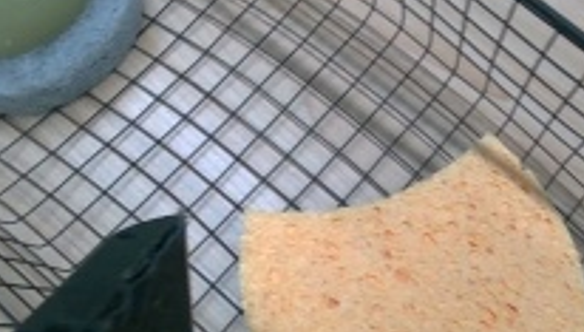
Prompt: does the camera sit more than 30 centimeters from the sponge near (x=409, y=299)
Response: nope

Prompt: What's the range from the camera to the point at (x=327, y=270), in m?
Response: 0.18

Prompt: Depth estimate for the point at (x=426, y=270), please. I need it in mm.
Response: 176

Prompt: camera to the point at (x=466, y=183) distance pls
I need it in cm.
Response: 19

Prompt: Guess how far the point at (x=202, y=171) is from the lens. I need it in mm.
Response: 223

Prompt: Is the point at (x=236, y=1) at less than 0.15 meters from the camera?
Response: nope

